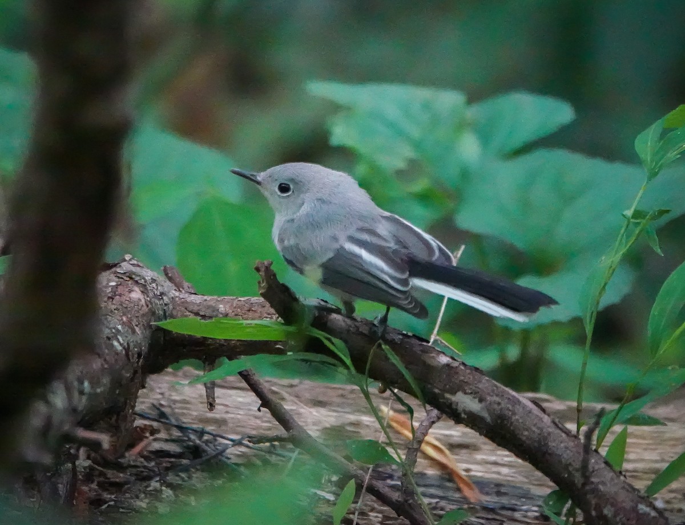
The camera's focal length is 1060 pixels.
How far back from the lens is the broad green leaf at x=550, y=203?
40.6 cm
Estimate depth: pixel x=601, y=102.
51.8 cm
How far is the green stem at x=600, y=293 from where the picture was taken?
26.4 cm
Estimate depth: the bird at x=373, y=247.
31.4 cm
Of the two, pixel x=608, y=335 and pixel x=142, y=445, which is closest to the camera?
Pixel x=142, y=445
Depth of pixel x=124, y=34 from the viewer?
15.0 cm
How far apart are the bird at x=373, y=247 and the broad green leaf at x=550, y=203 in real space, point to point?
11.7 cm
